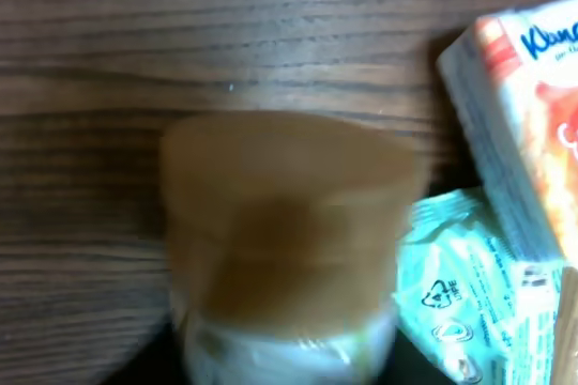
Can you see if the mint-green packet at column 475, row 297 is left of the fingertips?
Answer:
No
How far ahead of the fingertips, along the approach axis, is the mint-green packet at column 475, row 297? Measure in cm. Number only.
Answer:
1.5
